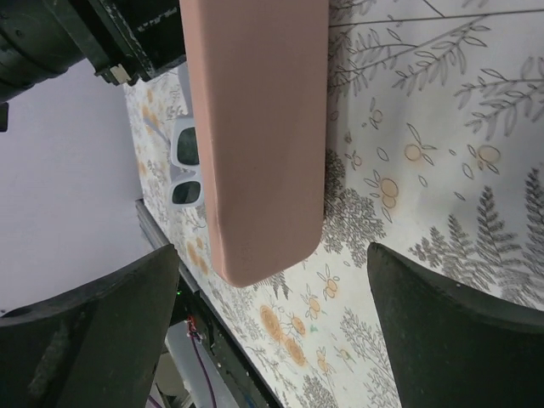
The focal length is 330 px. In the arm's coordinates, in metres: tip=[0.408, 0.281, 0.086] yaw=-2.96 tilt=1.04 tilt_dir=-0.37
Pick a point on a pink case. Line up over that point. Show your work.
Pink case: at (257, 51)
Spot straight below the gripper: (378, 212)
Error right in the picture: about -0.031 m
Error up in the picture: about 0.082 m
Picture right, in the arm's axes = (cos(yaw), sin(yaw)) = (cos(-2.96), sin(-2.96)) = (-0.984, -0.181)
Picture up, in the arm's axes = (-sin(yaw), cos(yaw)) = (0.181, -0.984)
Move = error right * picture right + error up * picture up = -0.031 * (-0.984, -0.181) + 0.082 * (0.181, -0.984) = (0.045, -0.075) m
Goal = tip + move = (0.408, 0.281) + (0.045, -0.075) = (0.453, 0.206) m
Distance to move = sqrt(0.045^2 + (-0.075)^2) = 0.087 m
Lined up before the move (within 0.02 m)? 0.087 >= 0.02, so no
